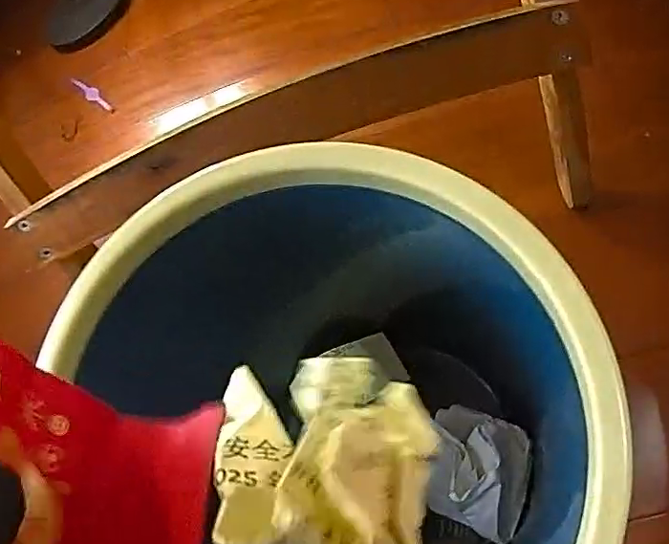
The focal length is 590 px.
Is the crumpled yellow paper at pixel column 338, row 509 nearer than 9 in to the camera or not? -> yep
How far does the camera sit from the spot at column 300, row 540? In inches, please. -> 3.5 in
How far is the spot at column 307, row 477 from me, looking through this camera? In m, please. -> 0.103 m
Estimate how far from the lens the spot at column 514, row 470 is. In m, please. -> 0.325 m
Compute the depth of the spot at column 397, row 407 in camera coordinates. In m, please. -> 0.120 m
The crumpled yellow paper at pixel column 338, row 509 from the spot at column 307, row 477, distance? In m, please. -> 0.010 m
